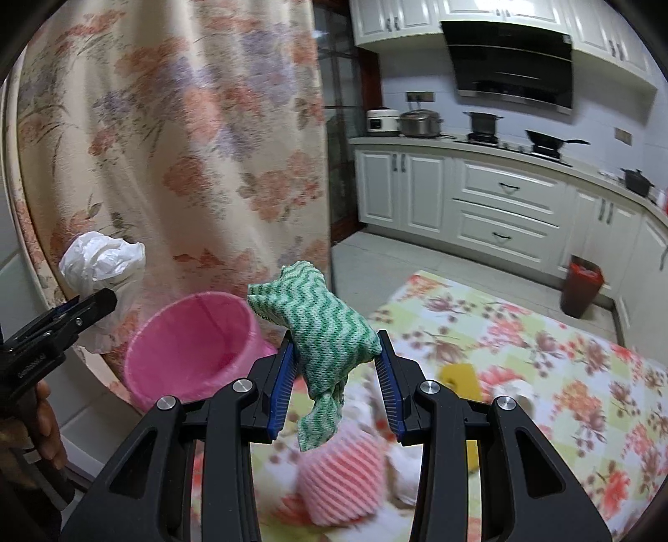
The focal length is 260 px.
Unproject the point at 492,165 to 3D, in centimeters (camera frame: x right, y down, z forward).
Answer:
(91.4, -64.3, 119.6)

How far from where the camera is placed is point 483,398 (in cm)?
24.8

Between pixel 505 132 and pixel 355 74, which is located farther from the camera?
pixel 355 74

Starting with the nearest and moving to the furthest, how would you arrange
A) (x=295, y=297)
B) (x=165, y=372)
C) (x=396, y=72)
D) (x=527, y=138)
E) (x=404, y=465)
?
(x=295, y=297) < (x=404, y=465) < (x=165, y=372) < (x=527, y=138) < (x=396, y=72)

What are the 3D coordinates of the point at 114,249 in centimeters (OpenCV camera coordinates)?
(-16.8, -2.0, 14.1)

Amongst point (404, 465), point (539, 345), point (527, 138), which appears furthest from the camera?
point (527, 138)

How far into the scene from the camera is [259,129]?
431 mm

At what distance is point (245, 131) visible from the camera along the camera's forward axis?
41.0 centimetres

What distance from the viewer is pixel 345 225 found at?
2.15 meters

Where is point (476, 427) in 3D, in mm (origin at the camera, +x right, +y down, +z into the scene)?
(43, 46, 60)

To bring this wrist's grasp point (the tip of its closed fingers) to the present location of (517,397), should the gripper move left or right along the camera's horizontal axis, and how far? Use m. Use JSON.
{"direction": "right", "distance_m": 0.200}

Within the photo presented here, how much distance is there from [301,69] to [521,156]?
127.4cm

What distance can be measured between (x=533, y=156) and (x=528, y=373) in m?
1.35

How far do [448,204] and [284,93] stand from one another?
1374 millimetres

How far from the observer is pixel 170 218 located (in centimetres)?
36.7

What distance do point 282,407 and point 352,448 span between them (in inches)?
6.59

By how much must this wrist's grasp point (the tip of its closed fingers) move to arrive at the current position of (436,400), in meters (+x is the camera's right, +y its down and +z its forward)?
(0.030, 0.002, -0.060)

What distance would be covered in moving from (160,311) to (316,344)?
41.7 centimetres

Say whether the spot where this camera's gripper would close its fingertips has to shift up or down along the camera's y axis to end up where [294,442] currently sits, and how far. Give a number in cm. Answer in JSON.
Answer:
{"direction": "down", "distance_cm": 16.6}

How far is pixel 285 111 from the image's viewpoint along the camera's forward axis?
0.46 metres

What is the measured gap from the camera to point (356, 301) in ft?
4.69

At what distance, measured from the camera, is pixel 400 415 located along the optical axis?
68mm

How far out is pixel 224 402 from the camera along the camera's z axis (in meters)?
0.07

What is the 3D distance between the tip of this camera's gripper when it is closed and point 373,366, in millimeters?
246

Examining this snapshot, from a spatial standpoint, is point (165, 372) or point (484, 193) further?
point (484, 193)

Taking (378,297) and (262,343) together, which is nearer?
(262,343)

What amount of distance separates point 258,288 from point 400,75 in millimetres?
2375
